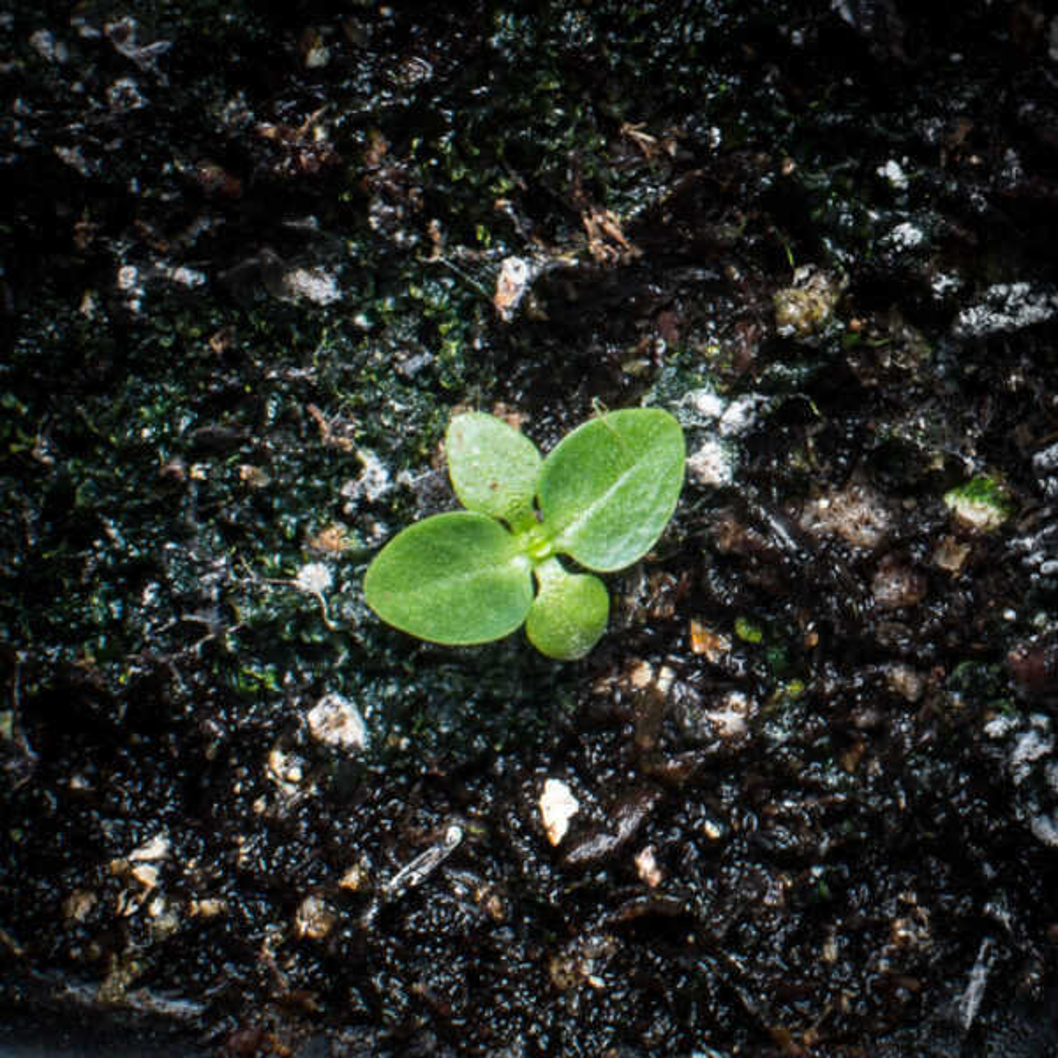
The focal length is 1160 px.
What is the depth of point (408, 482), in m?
0.056
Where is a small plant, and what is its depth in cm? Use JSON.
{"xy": [533, 531], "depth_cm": 5.5}
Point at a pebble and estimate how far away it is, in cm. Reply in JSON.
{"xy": [558, 808], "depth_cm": 5.5}
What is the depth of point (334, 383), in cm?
5.6
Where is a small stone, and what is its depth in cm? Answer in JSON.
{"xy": [849, 515], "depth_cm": 5.5}
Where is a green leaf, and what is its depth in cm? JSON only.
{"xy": [452, 581], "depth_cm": 5.3}
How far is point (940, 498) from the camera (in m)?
0.055
